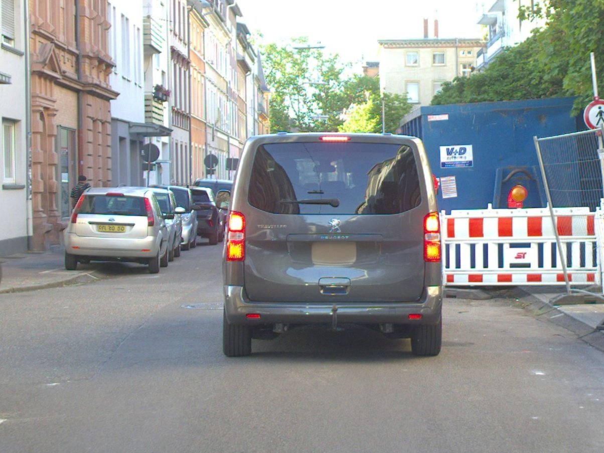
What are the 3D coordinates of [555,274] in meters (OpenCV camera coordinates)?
(3.51, 0.66, 23.73)

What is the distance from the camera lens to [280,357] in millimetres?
14881

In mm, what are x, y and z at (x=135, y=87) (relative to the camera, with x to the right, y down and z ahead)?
(-5266, -4400, 54707)

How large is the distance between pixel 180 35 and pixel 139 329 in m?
54.5

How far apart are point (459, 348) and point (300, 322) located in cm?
249

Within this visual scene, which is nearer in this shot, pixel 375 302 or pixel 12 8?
pixel 375 302

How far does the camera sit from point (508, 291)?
974 inches

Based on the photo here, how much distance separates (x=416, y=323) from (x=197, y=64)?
6568 cm

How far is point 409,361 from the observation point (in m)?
14.7

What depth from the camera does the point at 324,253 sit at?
45.7ft

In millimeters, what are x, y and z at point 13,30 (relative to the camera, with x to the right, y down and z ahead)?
(-5873, -3954, 35175)

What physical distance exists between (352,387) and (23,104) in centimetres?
2471

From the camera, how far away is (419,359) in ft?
48.6

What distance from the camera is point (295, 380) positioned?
13.1 m

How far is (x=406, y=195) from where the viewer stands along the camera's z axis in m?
13.9

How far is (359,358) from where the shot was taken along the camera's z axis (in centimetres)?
1450

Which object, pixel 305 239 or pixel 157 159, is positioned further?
pixel 157 159

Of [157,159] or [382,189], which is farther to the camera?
[157,159]

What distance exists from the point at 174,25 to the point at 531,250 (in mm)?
46744

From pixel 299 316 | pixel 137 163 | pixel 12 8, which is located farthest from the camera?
pixel 137 163

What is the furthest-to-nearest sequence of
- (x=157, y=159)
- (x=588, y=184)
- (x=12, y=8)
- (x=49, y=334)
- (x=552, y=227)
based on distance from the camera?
(x=157, y=159), (x=12, y=8), (x=588, y=184), (x=552, y=227), (x=49, y=334)

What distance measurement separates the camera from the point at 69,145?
42.6 metres

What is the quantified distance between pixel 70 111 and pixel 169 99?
2198cm
